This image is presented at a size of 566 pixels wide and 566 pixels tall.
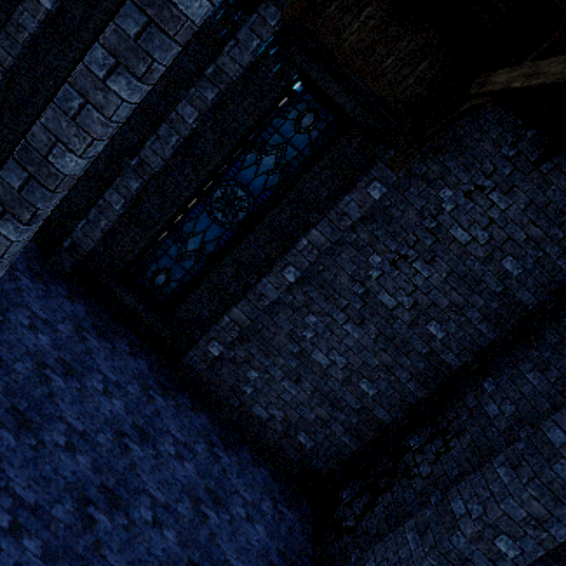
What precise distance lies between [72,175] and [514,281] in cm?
757

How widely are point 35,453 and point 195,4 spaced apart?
5229 mm

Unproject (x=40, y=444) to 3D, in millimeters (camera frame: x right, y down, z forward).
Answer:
(-2986, 1978, 6493)

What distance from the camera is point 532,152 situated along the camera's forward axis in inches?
361

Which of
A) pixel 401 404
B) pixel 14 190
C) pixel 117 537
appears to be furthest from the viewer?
pixel 401 404

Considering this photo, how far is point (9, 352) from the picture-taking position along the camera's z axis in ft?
23.7

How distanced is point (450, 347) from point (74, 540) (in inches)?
267

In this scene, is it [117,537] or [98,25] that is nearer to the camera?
[117,537]

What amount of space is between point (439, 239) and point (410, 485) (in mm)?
3916

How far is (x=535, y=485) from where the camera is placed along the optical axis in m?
7.03

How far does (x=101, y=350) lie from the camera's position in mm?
9016

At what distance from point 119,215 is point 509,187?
20.8ft

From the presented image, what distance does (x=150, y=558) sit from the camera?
6627 millimetres

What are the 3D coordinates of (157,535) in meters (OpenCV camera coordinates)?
(-1.63, 3.20, 6.99)

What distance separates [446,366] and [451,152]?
3624mm

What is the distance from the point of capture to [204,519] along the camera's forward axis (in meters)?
7.96

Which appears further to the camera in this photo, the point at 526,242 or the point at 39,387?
the point at 526,242

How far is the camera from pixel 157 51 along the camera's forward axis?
427 cm

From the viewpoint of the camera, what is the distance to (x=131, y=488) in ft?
23.7

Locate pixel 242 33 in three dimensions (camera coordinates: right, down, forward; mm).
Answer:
(-671, -3883, 8574)

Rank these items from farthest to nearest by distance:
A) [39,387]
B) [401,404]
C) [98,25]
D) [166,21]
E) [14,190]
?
[401,404]
[98,25]
[39,387]
[14,190]
[166,21]

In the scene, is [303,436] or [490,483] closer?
[490,483]

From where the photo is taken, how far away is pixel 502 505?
7127mm
